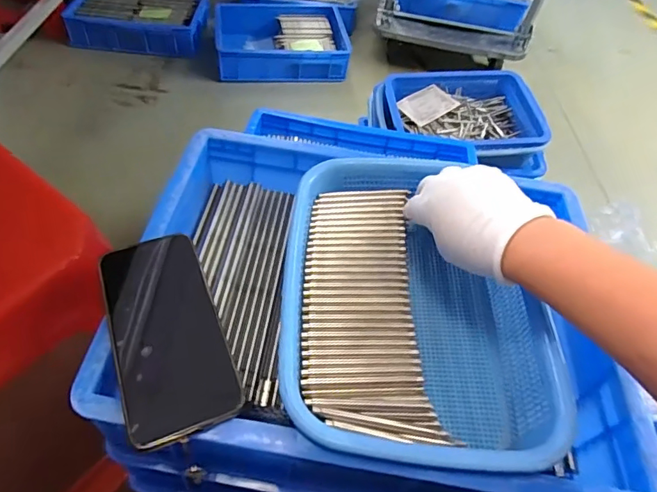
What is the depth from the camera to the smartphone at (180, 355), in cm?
36.4
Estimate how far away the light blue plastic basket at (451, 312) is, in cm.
42.6
